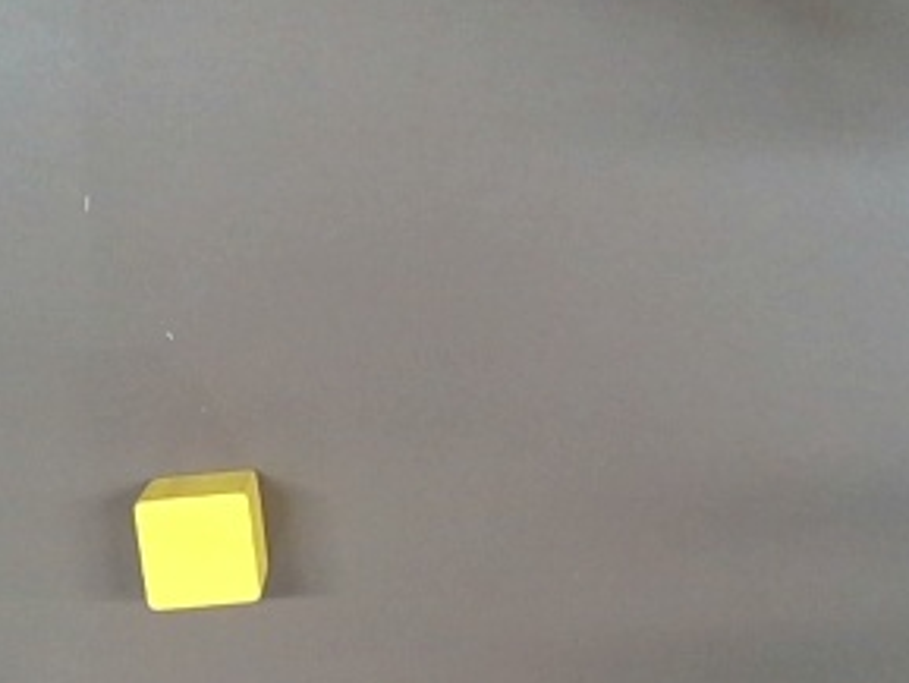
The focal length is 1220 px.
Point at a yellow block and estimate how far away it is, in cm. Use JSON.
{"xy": [206, 542], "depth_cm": 52.2}
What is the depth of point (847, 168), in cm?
53.7
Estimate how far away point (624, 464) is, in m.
0.570
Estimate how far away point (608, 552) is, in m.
0.580
